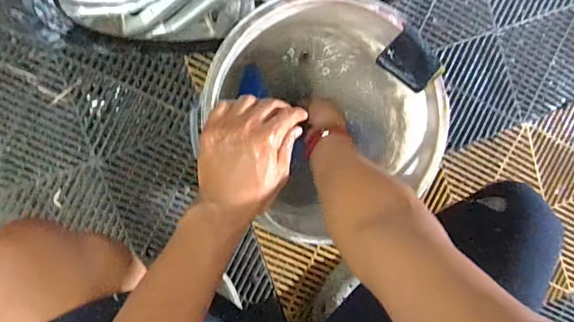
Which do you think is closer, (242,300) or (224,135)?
(224,135)

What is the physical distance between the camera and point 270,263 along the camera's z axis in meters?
0.827

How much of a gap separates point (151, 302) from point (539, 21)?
2.939 ft

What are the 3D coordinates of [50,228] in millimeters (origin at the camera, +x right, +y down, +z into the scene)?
(-238, 68, 447)

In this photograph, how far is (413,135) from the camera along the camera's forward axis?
2.003ft

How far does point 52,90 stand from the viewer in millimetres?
750

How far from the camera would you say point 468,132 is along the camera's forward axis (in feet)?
2.848

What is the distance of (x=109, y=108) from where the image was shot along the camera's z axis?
764mm

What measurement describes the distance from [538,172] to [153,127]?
77.9 cm

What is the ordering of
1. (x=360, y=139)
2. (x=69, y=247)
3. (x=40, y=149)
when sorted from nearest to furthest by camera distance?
(x=69, y=247) < (x=360, y=139) < (x=40, y=149)

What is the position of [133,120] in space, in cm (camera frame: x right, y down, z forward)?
(-26.7, -7.1, 77.0)

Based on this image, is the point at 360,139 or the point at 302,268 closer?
the point at 360,139

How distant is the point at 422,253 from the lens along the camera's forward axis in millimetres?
359

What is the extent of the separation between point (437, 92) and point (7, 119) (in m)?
0.686

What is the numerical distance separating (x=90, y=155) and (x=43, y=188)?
0.092 metres

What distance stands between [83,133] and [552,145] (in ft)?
3.028

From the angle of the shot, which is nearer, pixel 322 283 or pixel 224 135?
pixel 224 135

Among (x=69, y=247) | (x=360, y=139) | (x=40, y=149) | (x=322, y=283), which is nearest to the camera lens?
(x=69, y=247)

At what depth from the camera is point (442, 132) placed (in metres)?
0.530

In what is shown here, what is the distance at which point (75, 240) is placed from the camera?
0.454 meters

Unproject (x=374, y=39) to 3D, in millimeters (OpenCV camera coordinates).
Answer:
(121, -168, 595)

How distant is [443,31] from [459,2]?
6.7 centimetres

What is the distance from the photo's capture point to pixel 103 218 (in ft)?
2.538
